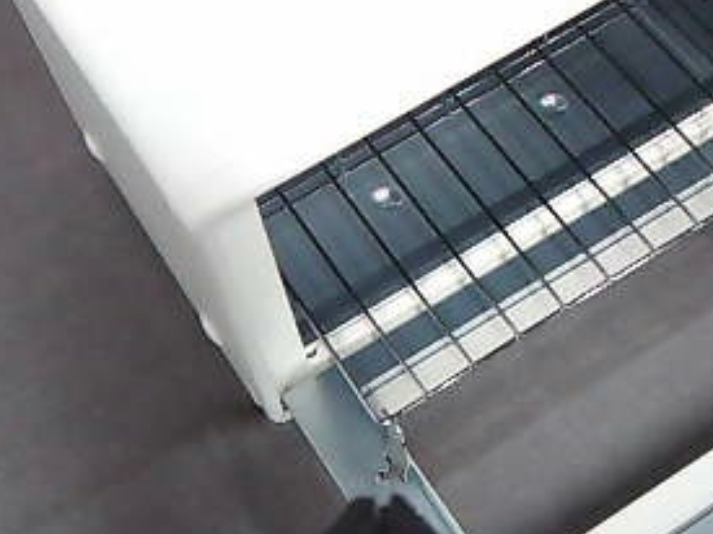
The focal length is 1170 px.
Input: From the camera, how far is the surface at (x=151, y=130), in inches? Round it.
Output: It's roughly 16 in from the lens.
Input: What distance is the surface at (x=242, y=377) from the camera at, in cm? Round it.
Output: Roughly 53 cm.
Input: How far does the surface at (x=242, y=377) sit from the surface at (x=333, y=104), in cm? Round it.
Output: Somewhere around 17 cm.
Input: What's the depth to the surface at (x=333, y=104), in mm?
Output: The camera is 393 mm from the surface at (x=333, y=104).
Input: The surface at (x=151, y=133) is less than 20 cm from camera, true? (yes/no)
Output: No
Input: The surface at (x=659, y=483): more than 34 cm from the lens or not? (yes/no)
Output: Yes
